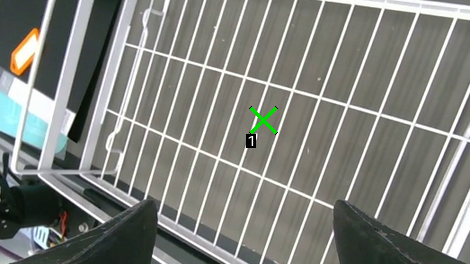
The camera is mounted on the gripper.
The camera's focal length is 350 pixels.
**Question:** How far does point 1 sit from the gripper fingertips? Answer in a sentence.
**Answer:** I'd put it at 0.239 m.

